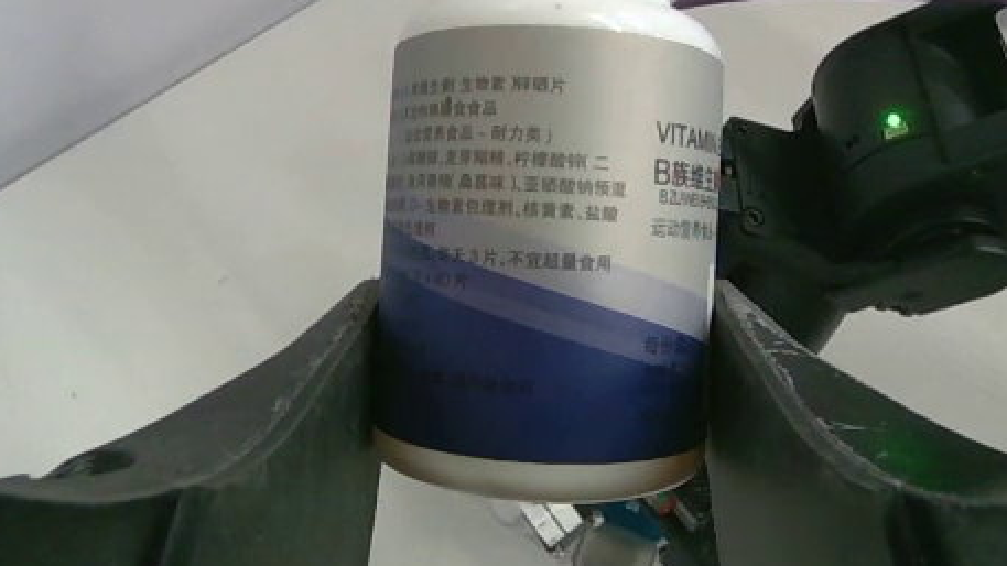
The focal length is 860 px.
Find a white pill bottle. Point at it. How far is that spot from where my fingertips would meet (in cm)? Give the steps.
Where the fingertips would meet: pixel (549, 301), depth ≈ 14.9 cm
White pill bottle: pixel (556, 93), depth ≈ 10.9 cm
Forward = object depth - fingertip depth = 10.9 - 14.9 = -4.0 cm
Right of the fingertips ≈ 0.1 cm
Down from the fingertips ≈ -3.1 cm
Straight-line distance = sqrt(forward^2 + right^2 + down^2) = sqrt((-4.0)^2 + 0.1^2 + (-3.1)^2) = 5.1 cm
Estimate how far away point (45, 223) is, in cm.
57.8
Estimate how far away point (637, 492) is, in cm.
11.2
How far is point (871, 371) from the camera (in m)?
0.52
